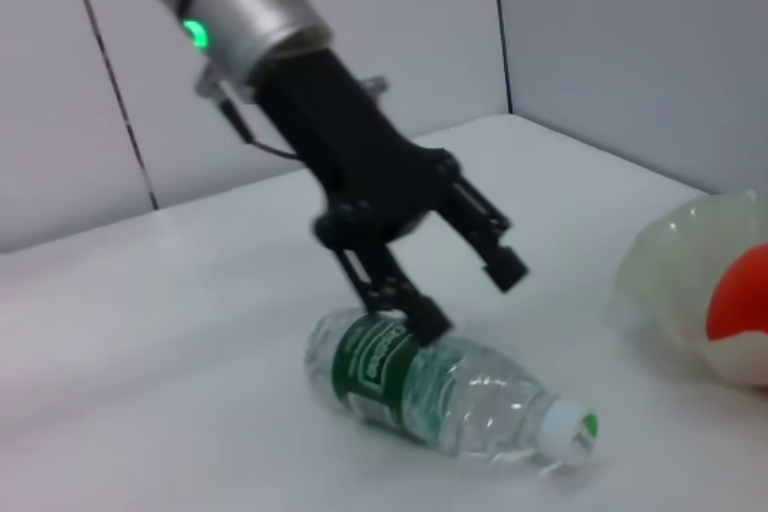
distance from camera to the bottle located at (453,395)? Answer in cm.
Roughly 45.7 centimeters.
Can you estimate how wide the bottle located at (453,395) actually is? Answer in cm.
About 6.2 centimeters, judging by the image.
